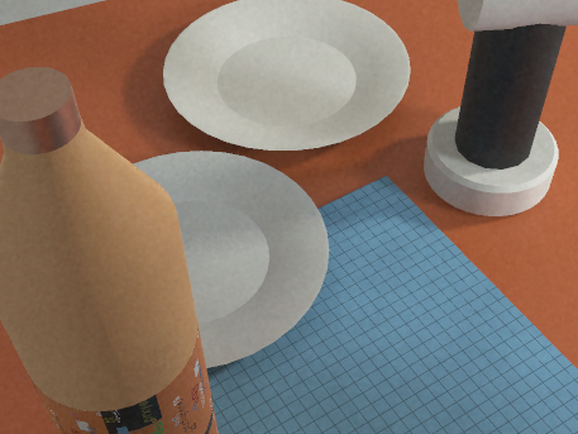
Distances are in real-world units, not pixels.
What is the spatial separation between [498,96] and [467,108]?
0.036 metres

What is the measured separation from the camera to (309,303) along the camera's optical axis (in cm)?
59.3

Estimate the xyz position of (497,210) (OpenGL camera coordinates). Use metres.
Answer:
(0.166, 0.005, -0.658)

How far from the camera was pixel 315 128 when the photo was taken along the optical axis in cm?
72.9

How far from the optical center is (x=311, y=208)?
0.654 m

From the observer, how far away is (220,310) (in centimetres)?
60.4

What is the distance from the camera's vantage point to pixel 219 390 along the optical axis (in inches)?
22.24

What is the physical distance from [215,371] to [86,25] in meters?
0.438

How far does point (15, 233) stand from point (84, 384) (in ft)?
0.279

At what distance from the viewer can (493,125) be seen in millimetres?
622

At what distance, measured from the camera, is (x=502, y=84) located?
1.944 feet

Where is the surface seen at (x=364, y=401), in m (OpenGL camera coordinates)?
(0.052, -0.126, -0.557)

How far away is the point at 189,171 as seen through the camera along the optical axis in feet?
2.259

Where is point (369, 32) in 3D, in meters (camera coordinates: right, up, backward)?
(0.078, 0.179, -0.807)

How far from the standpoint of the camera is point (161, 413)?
0.404m
